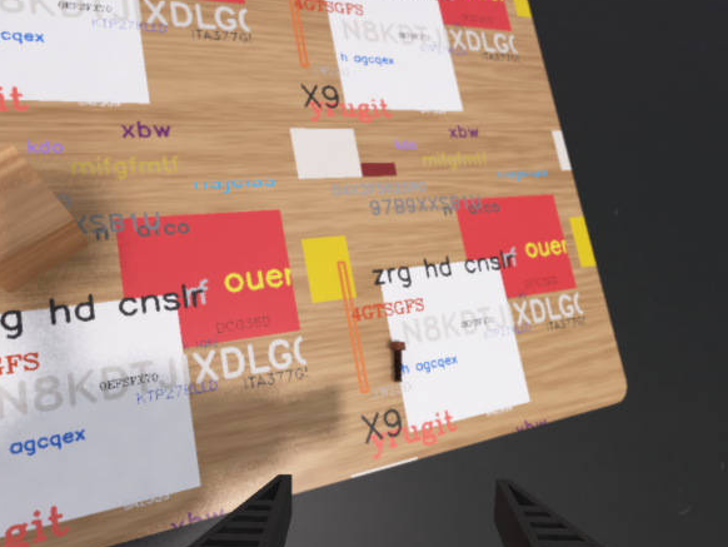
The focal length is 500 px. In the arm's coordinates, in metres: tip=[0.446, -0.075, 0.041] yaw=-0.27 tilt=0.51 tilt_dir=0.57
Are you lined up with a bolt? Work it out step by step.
Bolt: pixel (398, 358)
Going straight down, the gripper lands at: (298, 456)
Offset right in the image ≈ 0.060 m
Offset up in the image ≈ 0.057 m
Image right, in the arm's axes = (cos(yaw), sin(yaw)) = (cos(-0.27), sin(-0.27)) = (0.964, -0.267)
Image up, in the arm's axes = (-sin(yaw), cos(yaw)) = (0.267, 0.964)
Move = offset right × image right + offset up × image up = 0.060 × (0.964, -0.267) + 0.057 × (0.267, 0.964) = (0.073, 0.039) m
Goal = tip + move = (0.446, -0.075) + (0.073, 0.039) = (0.519, -0.036) m
Length of the move = √(0.073² + 0.039²) = 0.083 m
Lined up (within 0.02 m)? 0.083 ≥ 0.02, so no
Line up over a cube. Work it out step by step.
Cube: pixel (15, 222)
Going straight down, the gripper lands at: (298, 456)
Offset right in the image ≈ -0.141 m
Offset up in the image ≈ 0.104 m
Image right, in the arm's axes = (cos(yaw), sin(yaw)) = (cos(-0.27), sin(-0.27)) = (0.964, -0.267)
Image up, in the arm's axes = (-sin(yaw), cos(yaw)) = (0.267, 0.964)
Move = offset right × image right + offset up × image up = -0.141 × (0.964, -0.267) + 0.104 × (0.267, 0.964) = (-0.108, 0.138) m
Goal = tip + move = (0.446, -0.075) + (-0.108, 0.138) = (0.338, 0.063) m
Length of the move = √((-0.108)² + 0.138²) = 0.175 m
Lined up to begin with (within 0.02 m)? 0.175 ≥ 0.02, so no
